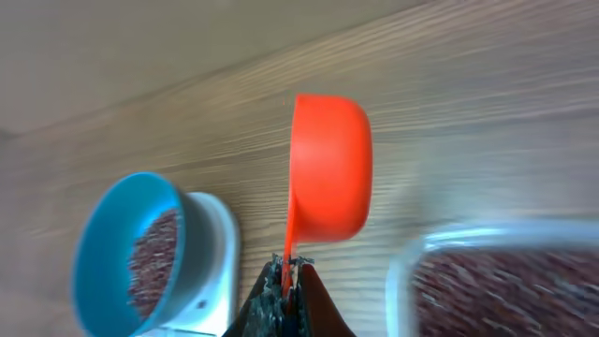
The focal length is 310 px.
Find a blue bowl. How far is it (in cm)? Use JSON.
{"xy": [142, 196], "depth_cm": 36.0}
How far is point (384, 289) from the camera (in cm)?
27.7
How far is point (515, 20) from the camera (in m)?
0.30
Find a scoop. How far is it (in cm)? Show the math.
Pixel: (331, 139)
Edge pixels: (289, 194), (368, 199)
Apparent size = √((368 − 289)² + (199 − 194)²) = 79 px
True size ≈ 2.8 cm
Depth = focal length × true size ÷ apparent size = 310 × 2.8 ÷ 79 = 11.0 cm
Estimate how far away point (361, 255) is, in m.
0.30
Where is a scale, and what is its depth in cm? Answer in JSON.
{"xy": [204, 318], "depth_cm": 32.9}
